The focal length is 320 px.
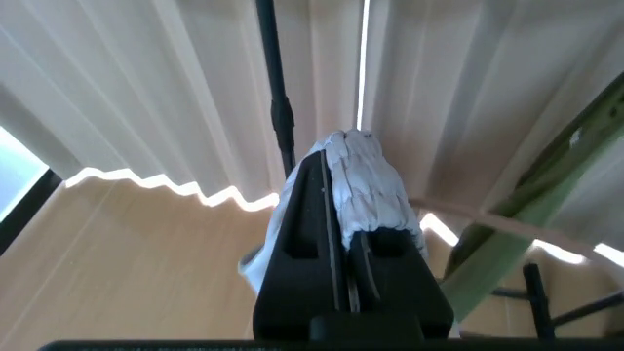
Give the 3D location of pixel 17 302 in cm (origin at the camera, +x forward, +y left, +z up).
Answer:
(114.5, 106.1, -46.5)

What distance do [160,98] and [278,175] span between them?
17.48 inches

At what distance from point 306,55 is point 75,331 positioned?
117.8cm

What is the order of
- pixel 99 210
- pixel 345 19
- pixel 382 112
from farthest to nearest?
1. pixel 99 210
2. pixel 382 112
3. pixel 345 19

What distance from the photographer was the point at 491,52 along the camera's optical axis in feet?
2.017

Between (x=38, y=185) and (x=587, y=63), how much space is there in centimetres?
187.1

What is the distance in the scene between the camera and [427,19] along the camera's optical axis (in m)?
0.597

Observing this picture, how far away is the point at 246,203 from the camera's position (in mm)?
1272

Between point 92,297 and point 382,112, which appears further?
point 92,297

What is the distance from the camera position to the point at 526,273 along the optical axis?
3.460 ft

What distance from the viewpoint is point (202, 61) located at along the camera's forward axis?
77.9cm

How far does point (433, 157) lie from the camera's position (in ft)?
2.919

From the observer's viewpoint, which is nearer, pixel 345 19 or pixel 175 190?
pixel 345 19

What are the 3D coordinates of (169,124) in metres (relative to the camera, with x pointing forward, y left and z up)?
(1.007, 0.445, 0.161)

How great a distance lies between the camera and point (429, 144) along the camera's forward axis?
2.809 ft

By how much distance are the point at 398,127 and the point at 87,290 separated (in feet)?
3.934

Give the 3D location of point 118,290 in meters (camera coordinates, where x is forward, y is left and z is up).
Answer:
(1.110, 0.673, -0.406)

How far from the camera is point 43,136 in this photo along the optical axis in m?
1.274

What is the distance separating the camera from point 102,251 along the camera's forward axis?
3.956ft

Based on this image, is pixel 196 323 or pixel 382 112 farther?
pixel 196 323

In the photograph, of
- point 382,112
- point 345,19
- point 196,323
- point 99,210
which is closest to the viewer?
point 345,19

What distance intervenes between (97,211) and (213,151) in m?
0.620

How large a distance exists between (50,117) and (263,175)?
0.800 metres
